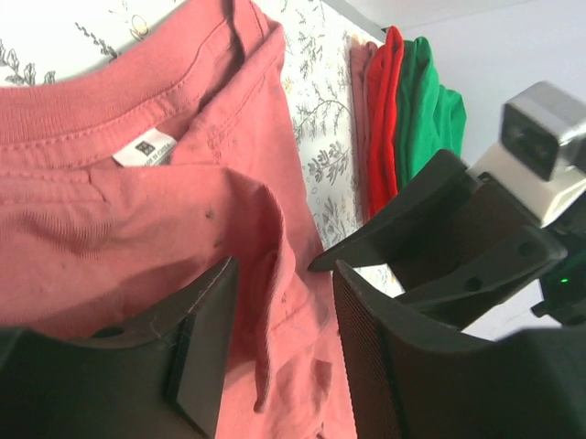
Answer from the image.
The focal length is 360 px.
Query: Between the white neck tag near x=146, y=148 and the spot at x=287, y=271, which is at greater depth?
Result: spot at x=287, y=271
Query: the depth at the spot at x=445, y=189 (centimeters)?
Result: 23.0
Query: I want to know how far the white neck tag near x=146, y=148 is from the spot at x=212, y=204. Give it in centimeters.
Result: 3.6
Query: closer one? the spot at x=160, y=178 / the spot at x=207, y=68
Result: spot at x=160, y=178
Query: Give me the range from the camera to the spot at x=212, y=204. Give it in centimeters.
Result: 15.4
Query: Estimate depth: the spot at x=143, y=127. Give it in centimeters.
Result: 13.1
